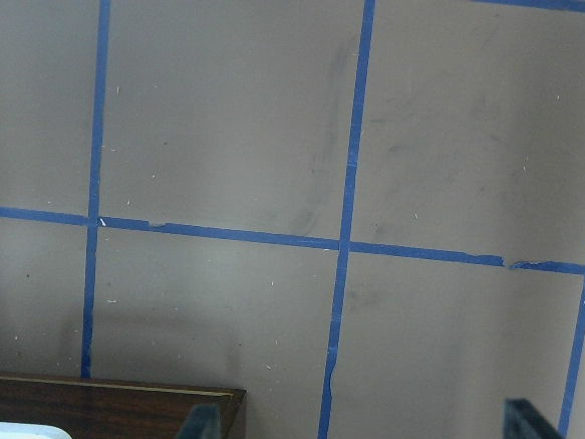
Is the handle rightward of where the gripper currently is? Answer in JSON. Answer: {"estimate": false}
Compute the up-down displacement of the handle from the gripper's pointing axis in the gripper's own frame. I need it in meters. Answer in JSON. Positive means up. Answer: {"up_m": -0.081}
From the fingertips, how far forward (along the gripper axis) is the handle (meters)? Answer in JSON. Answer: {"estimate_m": 0.128}
